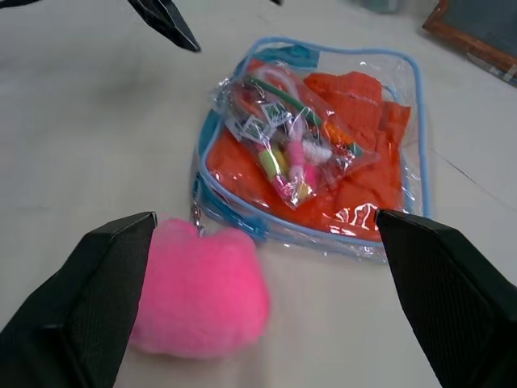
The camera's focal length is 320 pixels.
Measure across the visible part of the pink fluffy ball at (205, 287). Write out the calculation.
Physical size ≈ 7.1 cm
Edge pixels: (194, 357), (214, 234)
Size in the image = √((214 - 194)² + (357 - 234)²) = 125 px
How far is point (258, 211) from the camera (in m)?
0.23
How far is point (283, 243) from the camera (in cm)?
24.3
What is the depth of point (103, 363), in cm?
6.5
